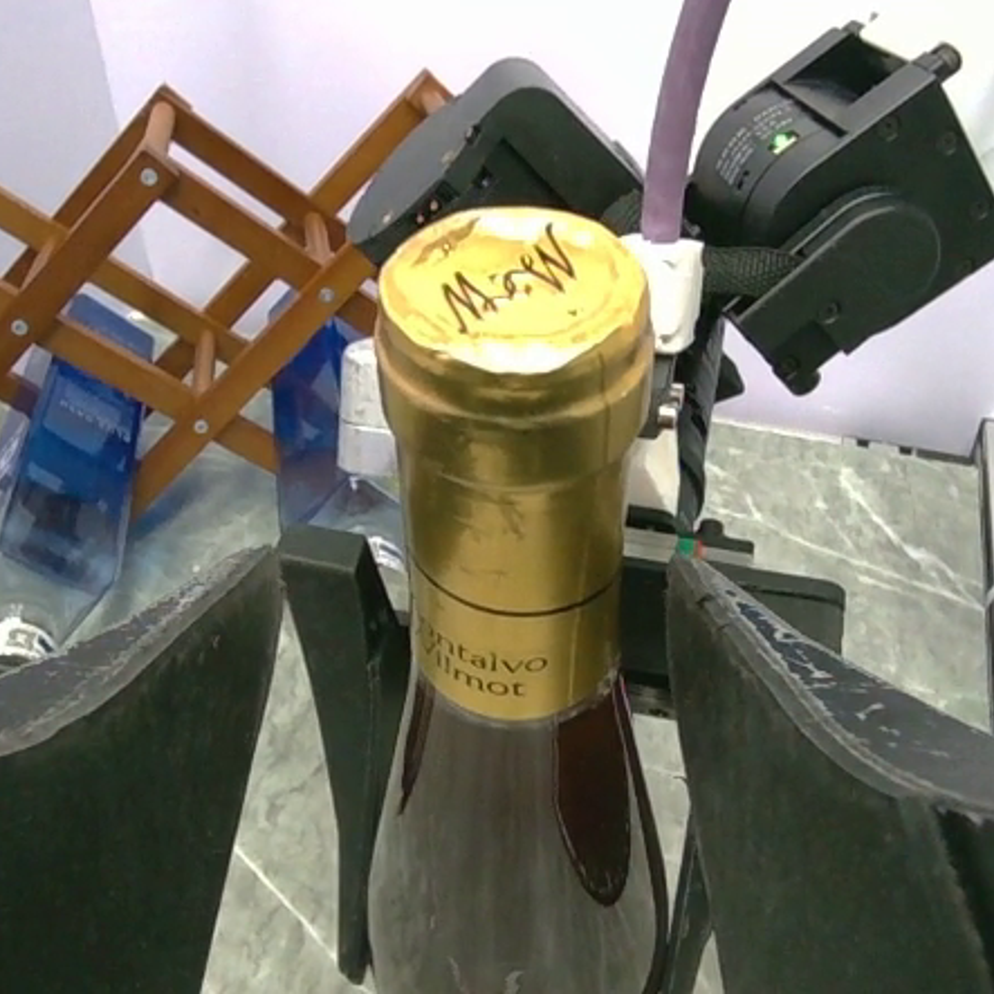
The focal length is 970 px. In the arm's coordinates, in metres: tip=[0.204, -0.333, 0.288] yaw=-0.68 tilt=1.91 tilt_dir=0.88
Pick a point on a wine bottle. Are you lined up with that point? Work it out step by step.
Wine bottle: pixel (510, 259)
Where the gripper would land if lowered vertically: (471, 575)
Error right in the picture ≈ 0.007 m
Error up in the picture ≈ -0.004 m
Picture right, in the arm's axes = (cos(yaw), sin(yaw)) = (cos(-0.68), sin(-0.68)) = (0.778, -0.629)
Picture up, in the arm's axes = (-sin(yaw), cos(yaw)) = (0.629, 0.778)
Move = error right * picture right + error up * picture up = 0.007 * (0.778, -0.629) + (-0.004) * (0.629, 0.778) = (0.003, -0.008) m
New position = tip + move = (0.204, -0.333) + (0.003, -0.008) = (0.207, -0.341) m
Length of the move = sqrt(0.003^2 + (-0.008)^2) = 0.009 m
Lined up (within 0.02 m)? 0.009 < 0.02, so yes
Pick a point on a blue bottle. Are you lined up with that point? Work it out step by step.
Blue bottle: pixel (41, 550)
Where the gripper would land if lowered vertically: (471, 575)
Error right in the picture ≈ -0.208 m
Error up in the picture ≈ 0.224 m
Picture right, in the arm's axes = (cos(yaw), sin(yaw)) = (cos(-0.68), sin(-0.68)) = (0.778, -0.629)
Picture up, in the arm's axes = (-sin(yaw), cos(yaw)) = (0.629, 0.778)
Move = error right * picture right + error up * picture up = -0.208 * (0.778, -0.629) + 0.224 * (0.629, 0.778) = (-0.021, 0.305) m
New position = tip + move = (0.204, -0.333) + (-0.021, 0.305) = (0.183, -0.028) m
Length of the move = sqrt((-0.021)^2 + 0.305^2) = 0.306 m
Lined up (within 0.02 m)? 0.306 >= 0.02, so no
